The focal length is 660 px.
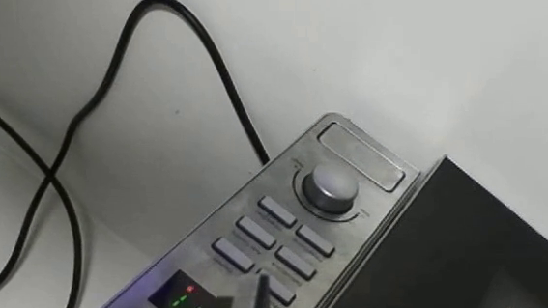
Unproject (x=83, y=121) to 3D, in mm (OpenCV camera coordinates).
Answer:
(-178, -30, 643)

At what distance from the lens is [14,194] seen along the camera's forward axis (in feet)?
2.295

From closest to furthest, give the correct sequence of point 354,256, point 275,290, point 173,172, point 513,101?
1. point 275,290
2. point 354,256
3. point 513,101
4. point 173,172

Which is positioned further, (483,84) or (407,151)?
(407,151)

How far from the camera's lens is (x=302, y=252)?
36.0cm

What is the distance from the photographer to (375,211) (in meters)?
0.404

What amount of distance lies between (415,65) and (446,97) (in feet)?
0.094

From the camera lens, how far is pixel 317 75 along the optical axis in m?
0.476

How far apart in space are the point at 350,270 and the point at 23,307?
385mm

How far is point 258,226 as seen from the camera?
36.1 cm

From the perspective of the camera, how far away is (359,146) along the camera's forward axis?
442mm

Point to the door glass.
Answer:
(433, 259)

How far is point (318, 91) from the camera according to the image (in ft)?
1.578

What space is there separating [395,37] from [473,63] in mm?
52

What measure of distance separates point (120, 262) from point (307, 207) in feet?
1.194

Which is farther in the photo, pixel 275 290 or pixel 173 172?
pixel 173 172

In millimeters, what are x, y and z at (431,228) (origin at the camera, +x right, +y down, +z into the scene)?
(100, 47, 409)

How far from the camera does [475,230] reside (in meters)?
0.420
